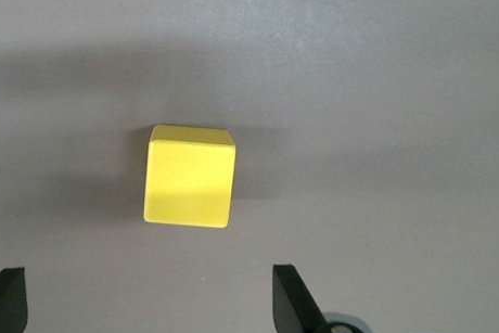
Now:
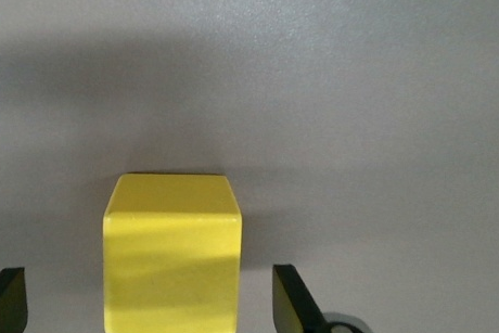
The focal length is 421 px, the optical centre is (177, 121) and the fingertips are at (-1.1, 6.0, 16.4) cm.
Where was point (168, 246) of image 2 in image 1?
[188, 163]
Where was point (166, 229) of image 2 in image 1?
[187, 151]
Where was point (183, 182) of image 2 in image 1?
[198, 130]
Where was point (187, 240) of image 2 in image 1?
[200, 159]
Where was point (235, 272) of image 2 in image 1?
[230, 182]
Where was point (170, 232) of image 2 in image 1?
[190, 154]
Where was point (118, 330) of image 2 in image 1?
[153, 217]
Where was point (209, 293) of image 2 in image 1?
[212, 195]
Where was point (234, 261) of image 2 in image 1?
[229, 175]
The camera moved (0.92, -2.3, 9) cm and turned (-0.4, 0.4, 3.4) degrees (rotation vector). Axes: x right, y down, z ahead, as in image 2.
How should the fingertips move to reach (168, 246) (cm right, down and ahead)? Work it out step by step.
Same point in image 1: (188, 163)
Lens distortion: small
Without the rotation = (188, 163) rotated by (0.4, -0.4, -3.4) degrees = (187, 159)
Disparity in y = 159 - 246 = -87 px
Pixels from centre = 159 - 121 = 38 px
Depth = (focal length · move down - pixels from centre · move ahead) / disparity = (421 · (-2.3) - 38 · 9) / (-87) = (-968.3 - 342) / (-87) = -1310.3 / (-87) = 15.1 cm
Right of the camera = (x - centre x) · depth / focal length = (168 - 177) · 15.1 / 421 = -0.3 cm
Down from the camera = (y - centre y) · depth / focal length = (246 - 121) · 15.1 / 421 = 4.5 cm
Offset = (right, down, depth) - fingertips = (-0.3, 4.5, 15.1) - (-1.1, 6.0, 16.4) = (0.8, -1.5, -1.3) cm
Between the fingers? maybe
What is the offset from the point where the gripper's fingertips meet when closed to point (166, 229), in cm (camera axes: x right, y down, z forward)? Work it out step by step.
Same point in image 1: (187, 151)
Lens distortion: small
Without the rotation = (187, 151) rotated by (0.4, -0.4, -3.4) degrees = (186, 147)
Disparity in y = 147 - 229 = -82 px
Pixels from centre = 147 - 121 = 26 px
Depth = (focal length · move down - pixels from centre · move ahead) / disparity = (421 · (-2.3) - 26 · 9) / (-82) = (-968.3 - 234) / (-82) = -1202.3 / (-82) = 14.7 cm
Right of the camera = (x - centre x) · depth / focal length = (166 - 177) · 14.7 / 421 = -0.4 cm
Down from the camera = (y - centre y) · depth / focal length = (229 - 121) · 14.7 / 421 = 3.8 cm
Offset = (right, down, depth) - fingertips = (-0.4, 3.8, 14.7) - (-1.1, 6.0, 16.4) = (0.7, -2.2, -1.7) cm
Between the fingers? no
